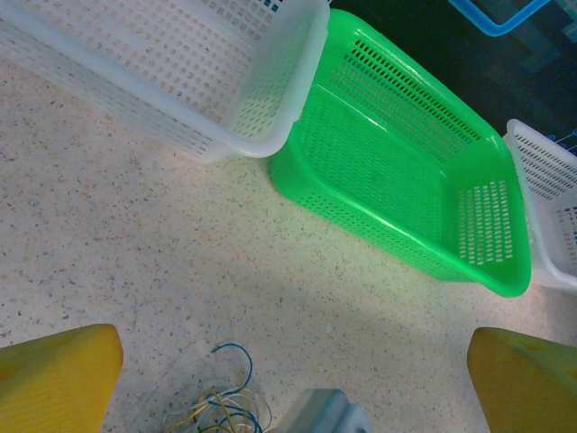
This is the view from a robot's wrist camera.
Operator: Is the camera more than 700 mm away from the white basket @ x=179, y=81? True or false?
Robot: False.
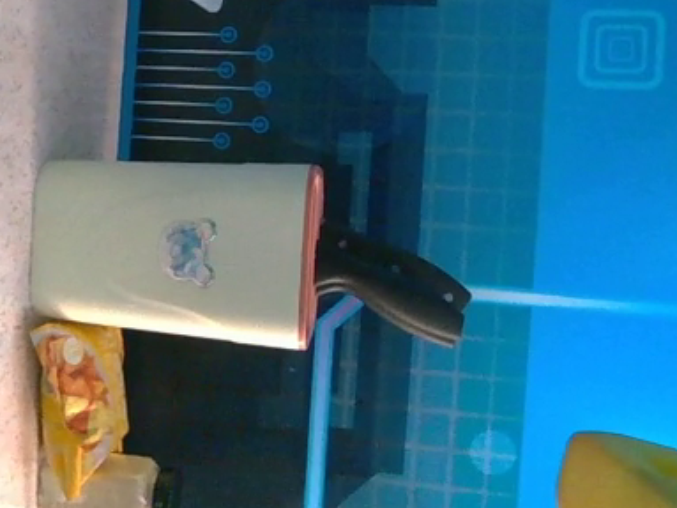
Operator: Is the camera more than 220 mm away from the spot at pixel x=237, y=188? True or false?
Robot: True.
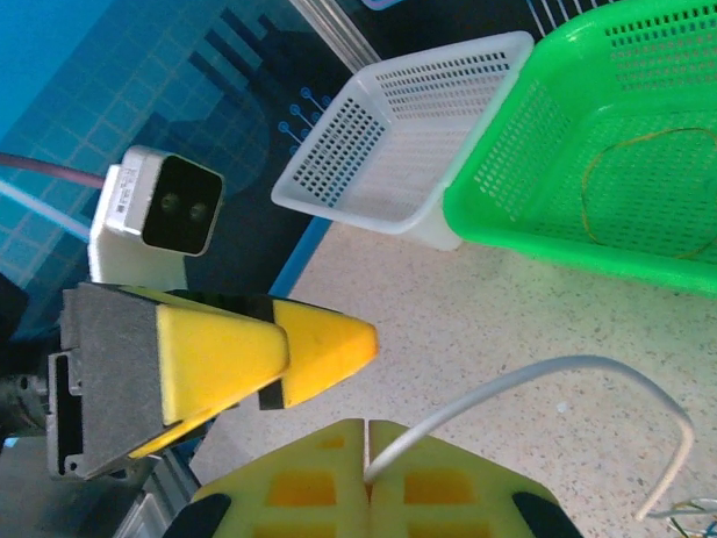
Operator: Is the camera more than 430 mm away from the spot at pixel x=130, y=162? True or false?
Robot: False.
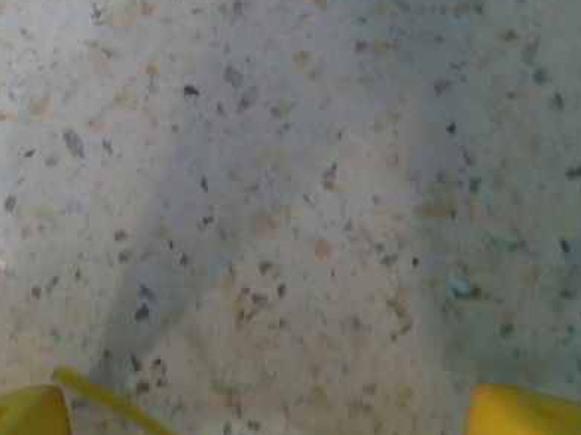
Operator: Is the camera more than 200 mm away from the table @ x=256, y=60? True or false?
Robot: False.
